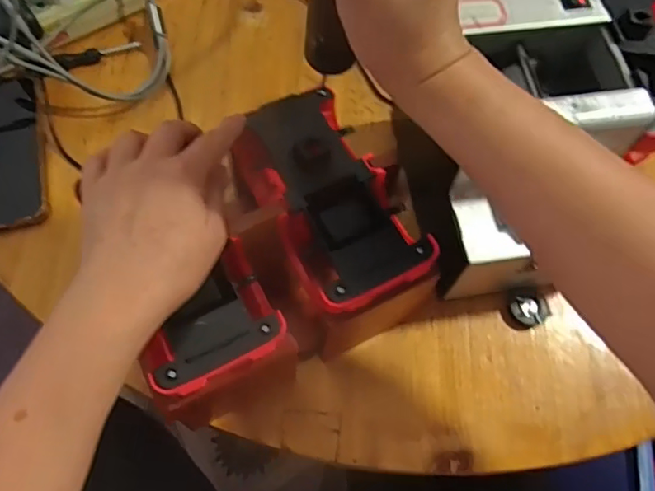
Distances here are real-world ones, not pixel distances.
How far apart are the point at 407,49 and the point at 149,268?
165 millimetres

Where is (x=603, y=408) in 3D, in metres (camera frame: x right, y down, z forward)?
(0.208, 0.123, 0.417)

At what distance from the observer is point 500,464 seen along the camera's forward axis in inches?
15.51

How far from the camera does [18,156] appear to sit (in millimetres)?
486

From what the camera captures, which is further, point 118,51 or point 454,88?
point 118,51

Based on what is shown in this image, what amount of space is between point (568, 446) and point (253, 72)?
417 mm

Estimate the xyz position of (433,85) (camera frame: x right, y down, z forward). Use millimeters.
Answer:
(49, -75, 257)

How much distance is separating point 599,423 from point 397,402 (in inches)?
6.00

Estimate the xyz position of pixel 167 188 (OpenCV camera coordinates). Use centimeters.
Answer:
(-8.6, -3.1, 29.9)

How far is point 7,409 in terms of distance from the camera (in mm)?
256

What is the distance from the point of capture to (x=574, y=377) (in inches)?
16.66

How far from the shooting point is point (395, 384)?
1.360 feet

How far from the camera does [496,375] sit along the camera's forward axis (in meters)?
0.421

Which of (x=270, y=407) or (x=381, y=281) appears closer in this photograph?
(x=381, y=281)

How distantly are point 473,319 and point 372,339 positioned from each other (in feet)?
0.270

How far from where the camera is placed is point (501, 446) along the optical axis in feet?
1.304

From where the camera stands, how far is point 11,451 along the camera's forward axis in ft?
0.816

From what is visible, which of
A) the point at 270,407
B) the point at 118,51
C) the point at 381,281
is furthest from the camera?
the point at 118,51

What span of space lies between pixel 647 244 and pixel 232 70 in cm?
39.9

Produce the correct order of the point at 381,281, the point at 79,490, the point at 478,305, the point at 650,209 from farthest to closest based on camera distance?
the point at 478,305
the point at 381,281
the point at 79,490
the point at 650,209

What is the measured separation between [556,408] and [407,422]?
0.372 ft

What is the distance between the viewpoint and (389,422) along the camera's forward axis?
0.404 m

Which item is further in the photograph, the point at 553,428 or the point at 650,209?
the point at 553,428
